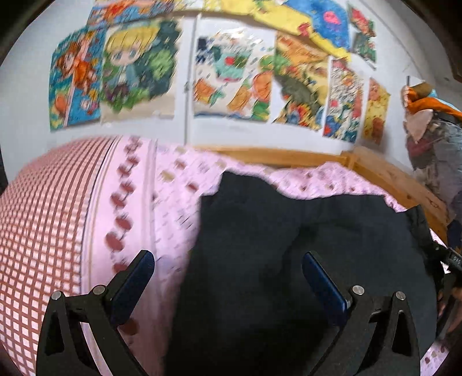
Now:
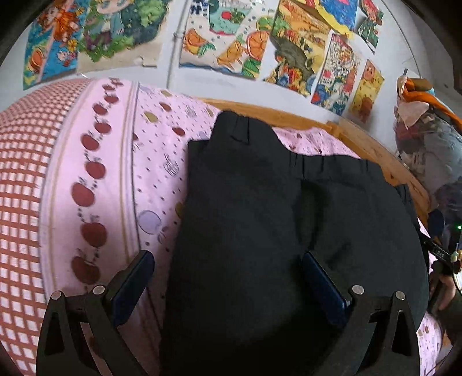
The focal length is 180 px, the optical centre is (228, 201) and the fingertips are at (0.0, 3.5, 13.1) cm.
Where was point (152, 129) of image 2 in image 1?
[168, 187]
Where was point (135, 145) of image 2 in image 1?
[155, 202]
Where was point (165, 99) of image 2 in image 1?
[180, 156]
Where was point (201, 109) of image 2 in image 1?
[213, 163]
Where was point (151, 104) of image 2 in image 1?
[168, 163]
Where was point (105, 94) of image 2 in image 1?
[127, 156]
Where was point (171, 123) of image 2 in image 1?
[185, 180]
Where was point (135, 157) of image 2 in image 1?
[155, 213]
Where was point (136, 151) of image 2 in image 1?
[156, 207]
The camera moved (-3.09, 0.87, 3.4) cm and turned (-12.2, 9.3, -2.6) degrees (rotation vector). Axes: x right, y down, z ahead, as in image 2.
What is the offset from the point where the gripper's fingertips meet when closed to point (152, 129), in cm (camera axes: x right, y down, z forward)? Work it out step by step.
Same point in image 1: (168, 187)
Lens distortion: too large to triangulate
Estimated depth ≈ 17.7 cm
Right of the camera ≈ -8.6 cm
Down from the camera ≈ -8.1 cm
Offset = (right, down, depth) − fingertips = (-8.6, -8.1, 17.7) − (0.0, 3.5, 13.1) = (-8.6, -11.6, 4.6) cm
Between the fingers? no
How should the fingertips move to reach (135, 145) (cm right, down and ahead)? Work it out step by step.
Same point in image 1: (155, 202)
Lens distortion: too large to triangulate
Estimated depth ≈ 15.0 cm
Right of the camera ≈ -8.9 cm
Down from the camera ≈ -5.4 cm
Offset = (right, down, depth) − fingertips = (-8.9, -5.4, 15.0) − (0.0, 3.5, 13.1) = (-8.9, -8.9, 1.9) cm
Between the fingers? no
